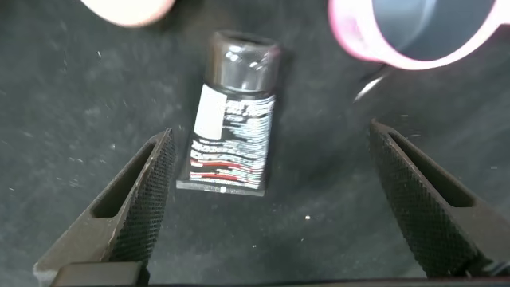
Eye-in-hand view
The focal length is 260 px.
Q: The black squeeze tube located at 224,170 width?
A: 4.9 cm
Q: Next: overall length of the black squeeze tube located at 224,170.
A: 12.9 cm
Q: Let me know the depth of the black squeeze tube located at 224,170.
A: 20.8 cm
